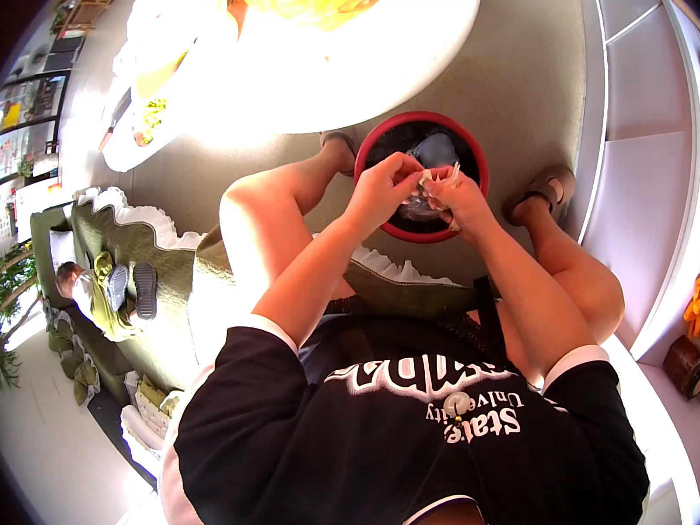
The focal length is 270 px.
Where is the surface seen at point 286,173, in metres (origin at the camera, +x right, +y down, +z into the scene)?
(-0.110, -0.152, 0.434)

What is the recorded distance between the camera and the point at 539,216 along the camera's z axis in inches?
18.84

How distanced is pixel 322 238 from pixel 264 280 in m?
0.112

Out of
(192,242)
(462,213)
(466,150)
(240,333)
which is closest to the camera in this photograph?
(240,333)

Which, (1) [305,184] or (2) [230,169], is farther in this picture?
(2) [230,169]

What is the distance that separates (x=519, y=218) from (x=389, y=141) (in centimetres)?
39.8

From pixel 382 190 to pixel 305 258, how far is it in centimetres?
13.0

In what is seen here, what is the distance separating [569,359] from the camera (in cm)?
20.9

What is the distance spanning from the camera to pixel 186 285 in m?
0.641

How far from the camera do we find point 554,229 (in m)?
0.420

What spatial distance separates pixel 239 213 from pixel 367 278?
0.283 meters

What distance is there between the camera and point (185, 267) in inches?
27.50

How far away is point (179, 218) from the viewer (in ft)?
3.579

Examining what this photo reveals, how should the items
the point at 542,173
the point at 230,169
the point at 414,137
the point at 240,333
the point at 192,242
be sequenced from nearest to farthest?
the point at 240,333 → the point at 414,137 → the point at 542,173 → the point at 192,242 → the point at 230,169

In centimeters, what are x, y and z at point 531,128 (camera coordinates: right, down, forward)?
(49.8, -38.5, 55.6)

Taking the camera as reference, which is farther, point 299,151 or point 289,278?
point 299,151

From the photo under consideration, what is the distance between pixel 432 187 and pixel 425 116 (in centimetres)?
14.2

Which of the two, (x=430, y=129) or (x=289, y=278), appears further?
(x=430, y=129)

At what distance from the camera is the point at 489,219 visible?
311 millimetres

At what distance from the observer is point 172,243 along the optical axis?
76.8 centimetres

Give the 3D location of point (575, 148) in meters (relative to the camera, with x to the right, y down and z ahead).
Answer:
(0.643, -0.343, 0.518)

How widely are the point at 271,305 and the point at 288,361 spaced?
0.079m

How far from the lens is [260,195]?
1.236ft
